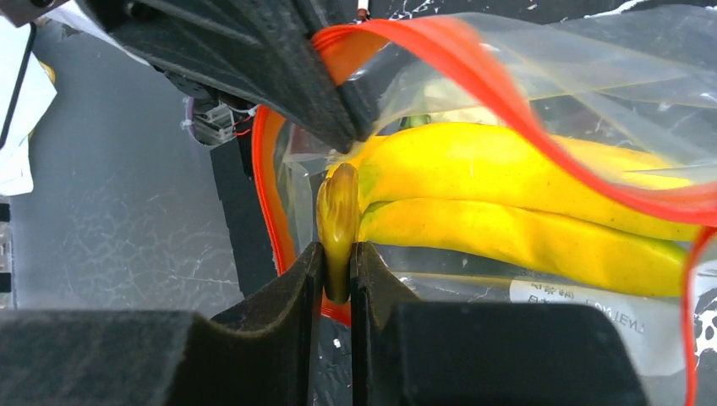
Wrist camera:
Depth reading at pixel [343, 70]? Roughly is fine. approximately 0.09 metres
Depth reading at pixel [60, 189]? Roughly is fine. approximately 0.52 metres
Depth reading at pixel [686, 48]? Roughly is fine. approximately 0.29 metres
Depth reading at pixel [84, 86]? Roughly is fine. approximately 0.53 metres
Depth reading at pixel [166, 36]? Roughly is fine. approximately 0.11 metres
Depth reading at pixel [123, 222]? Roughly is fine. approximately 0.47 metres
